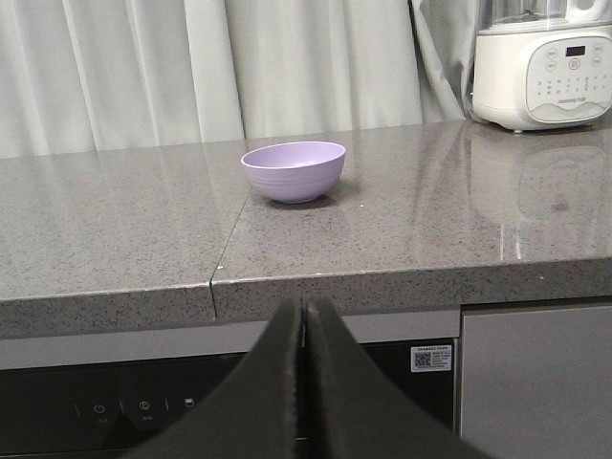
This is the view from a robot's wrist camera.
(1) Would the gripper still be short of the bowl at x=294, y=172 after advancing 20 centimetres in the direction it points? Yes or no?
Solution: yes
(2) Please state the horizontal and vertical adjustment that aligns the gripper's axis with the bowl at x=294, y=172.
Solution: left 0.7 centimetres / down 8.0 centimetres
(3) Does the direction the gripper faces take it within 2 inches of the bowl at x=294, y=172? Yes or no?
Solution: no
